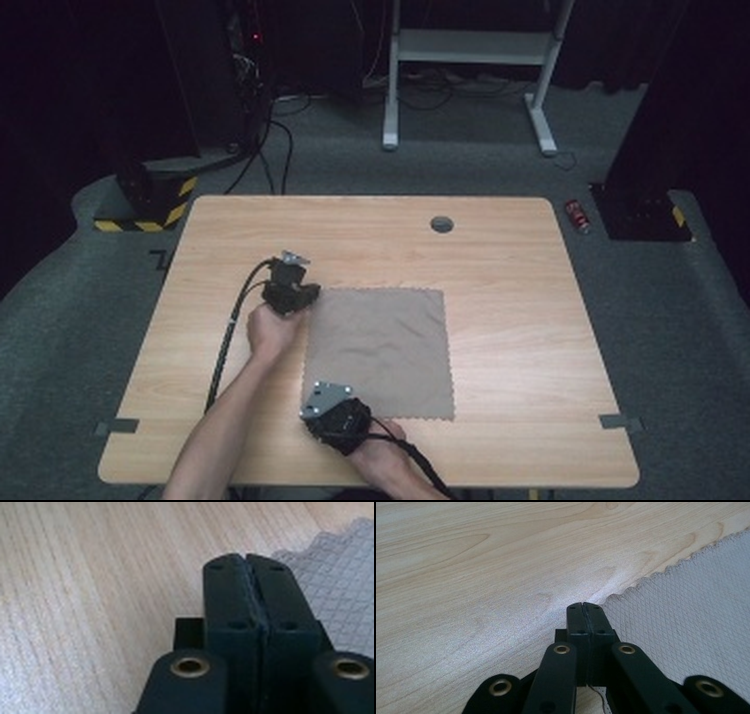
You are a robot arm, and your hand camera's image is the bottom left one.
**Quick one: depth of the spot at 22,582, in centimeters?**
11.8 cm

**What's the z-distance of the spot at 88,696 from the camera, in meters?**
0.107 m

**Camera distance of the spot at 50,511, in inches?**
5.0 in

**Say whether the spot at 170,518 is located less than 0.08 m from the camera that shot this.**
no

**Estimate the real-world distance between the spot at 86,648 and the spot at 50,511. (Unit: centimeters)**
4.1 cm

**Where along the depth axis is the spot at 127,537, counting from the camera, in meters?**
0.124 m

